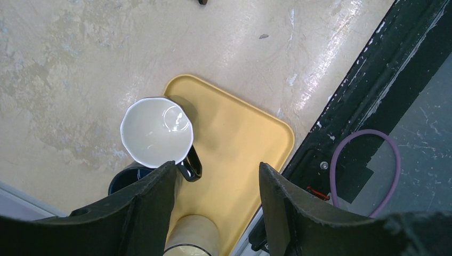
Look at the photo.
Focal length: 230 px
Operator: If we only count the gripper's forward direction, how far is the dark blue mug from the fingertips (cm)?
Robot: 7.9
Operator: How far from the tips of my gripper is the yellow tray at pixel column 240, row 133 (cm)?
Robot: 22.7
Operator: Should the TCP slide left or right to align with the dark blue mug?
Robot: left
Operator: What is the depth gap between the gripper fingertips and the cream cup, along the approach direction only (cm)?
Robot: 2.4
